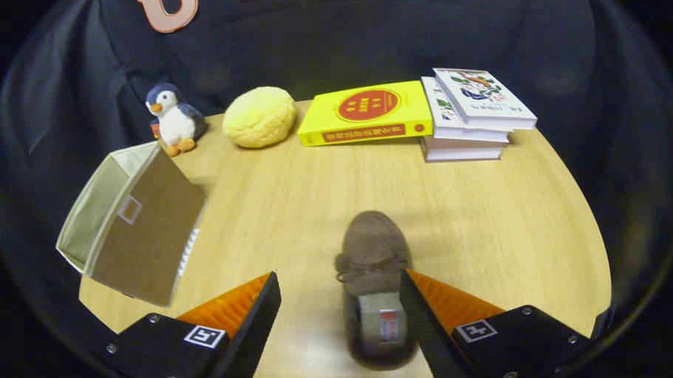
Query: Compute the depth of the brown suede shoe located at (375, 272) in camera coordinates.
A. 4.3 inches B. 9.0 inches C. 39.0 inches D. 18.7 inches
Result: B. 9.0 inches
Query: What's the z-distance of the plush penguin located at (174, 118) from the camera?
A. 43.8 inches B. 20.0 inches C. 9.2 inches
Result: B. 20.0 inches
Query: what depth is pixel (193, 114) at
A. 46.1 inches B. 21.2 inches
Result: B. 21.2 inches
